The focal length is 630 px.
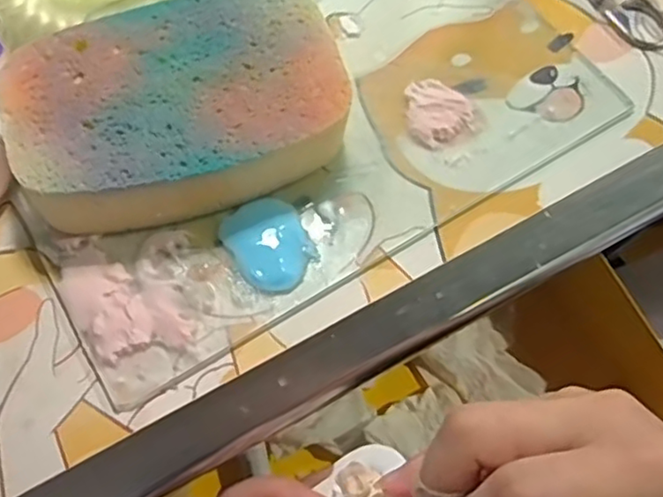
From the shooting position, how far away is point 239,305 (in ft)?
0.806

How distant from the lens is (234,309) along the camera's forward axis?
0.245m

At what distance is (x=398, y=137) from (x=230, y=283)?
0.101 metres

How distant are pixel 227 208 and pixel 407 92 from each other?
10.0cm

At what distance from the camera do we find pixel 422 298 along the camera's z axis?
0.266 metres

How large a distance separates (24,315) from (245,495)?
0.371 feet

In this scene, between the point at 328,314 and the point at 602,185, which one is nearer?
the point at 328,314

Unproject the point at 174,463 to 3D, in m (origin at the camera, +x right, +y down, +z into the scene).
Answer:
(-0.063, 0.085, 0.242)

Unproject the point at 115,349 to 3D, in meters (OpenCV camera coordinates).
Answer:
(-0.083, 0.039, 0.231)

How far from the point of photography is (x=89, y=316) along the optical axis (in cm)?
23.4

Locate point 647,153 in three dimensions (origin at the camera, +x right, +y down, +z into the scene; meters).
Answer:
(0.137, -0.042, 0.301)

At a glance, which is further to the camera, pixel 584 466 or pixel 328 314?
pixel 328 314

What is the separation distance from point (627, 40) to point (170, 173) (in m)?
0.232

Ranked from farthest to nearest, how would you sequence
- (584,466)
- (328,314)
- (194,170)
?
(328,314), (194,170), (584,466)

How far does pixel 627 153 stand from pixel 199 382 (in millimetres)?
211

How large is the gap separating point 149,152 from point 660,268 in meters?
0.478

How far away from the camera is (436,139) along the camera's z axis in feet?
0.937

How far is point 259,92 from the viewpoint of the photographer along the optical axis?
248 millimetres

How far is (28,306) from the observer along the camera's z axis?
0.238 meters

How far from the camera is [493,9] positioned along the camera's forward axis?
32.4 cm

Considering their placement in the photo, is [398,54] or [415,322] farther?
[398,54]

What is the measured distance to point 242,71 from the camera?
251 mm

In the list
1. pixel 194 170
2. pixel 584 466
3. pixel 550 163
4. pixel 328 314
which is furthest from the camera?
pixel 550 163
